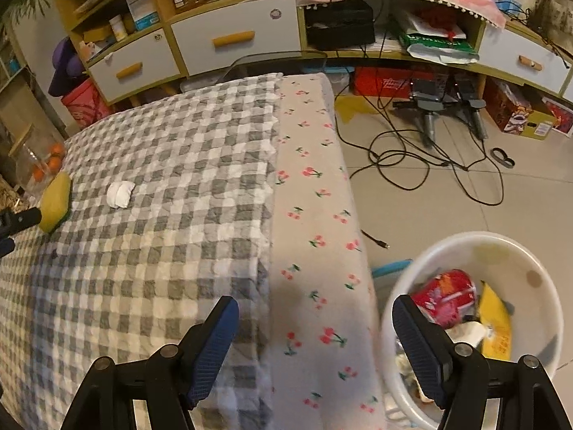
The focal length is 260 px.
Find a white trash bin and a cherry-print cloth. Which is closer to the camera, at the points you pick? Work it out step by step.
White trash bin: pixel (493, 258), depth: about 21.1 cm
Cherry-print cloth: pixel (329, 421), depth: about 13.7 cm
Depths: 13.7 < 21.1
Closer to the camera: cherry-print cloth
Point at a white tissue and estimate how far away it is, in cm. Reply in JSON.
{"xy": [119, 191], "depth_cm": 22.2}
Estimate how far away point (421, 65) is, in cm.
67.1
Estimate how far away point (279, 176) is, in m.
0.237
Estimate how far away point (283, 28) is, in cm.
51.2
